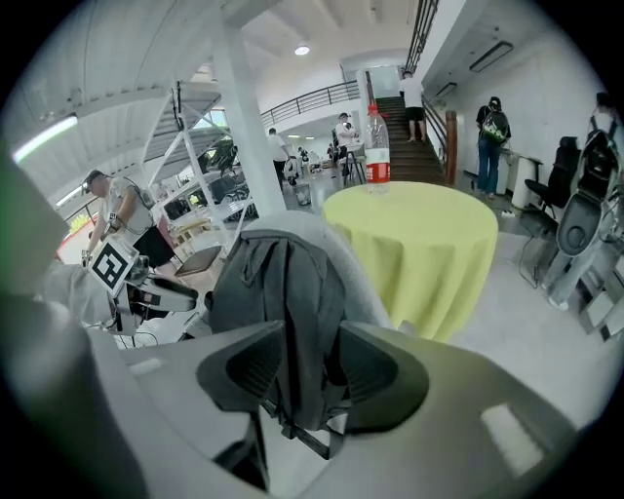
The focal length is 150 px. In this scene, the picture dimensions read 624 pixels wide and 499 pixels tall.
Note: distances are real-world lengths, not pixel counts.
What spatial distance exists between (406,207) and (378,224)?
14.8 centimetres

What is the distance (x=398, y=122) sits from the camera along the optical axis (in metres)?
2.879

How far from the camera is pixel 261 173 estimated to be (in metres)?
1.304

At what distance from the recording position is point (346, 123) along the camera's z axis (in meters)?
2.785

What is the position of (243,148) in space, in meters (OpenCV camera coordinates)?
(-0.645, -0.946, 1.153)

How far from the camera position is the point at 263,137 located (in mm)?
1232

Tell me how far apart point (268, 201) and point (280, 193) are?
222mm

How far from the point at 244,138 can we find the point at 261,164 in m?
0.292

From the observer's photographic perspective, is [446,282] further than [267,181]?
No

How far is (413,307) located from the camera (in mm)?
294

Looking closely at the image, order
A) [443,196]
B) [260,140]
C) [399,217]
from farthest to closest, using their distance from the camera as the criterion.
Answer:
[260,140] → [443,196] → [399,217]

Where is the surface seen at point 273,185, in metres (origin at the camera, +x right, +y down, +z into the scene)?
(-0.407, -0.674, 1.465)

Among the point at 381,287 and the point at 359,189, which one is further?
the point at 359,189

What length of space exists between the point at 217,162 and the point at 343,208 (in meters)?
1.305

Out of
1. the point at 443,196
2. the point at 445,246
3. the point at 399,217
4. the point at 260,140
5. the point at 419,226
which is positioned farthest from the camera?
the point at 260,140

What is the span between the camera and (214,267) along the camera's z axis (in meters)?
1.026

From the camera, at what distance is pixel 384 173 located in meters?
0.453

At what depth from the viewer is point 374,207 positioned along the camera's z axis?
16.49 inches

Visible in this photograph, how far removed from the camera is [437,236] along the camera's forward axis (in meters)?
0.245

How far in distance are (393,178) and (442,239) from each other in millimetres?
2901

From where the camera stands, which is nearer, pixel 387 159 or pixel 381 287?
pixel 381 287

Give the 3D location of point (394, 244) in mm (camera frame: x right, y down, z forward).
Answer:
(165, -10, 271)

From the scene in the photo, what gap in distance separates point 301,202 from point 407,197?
1806mm
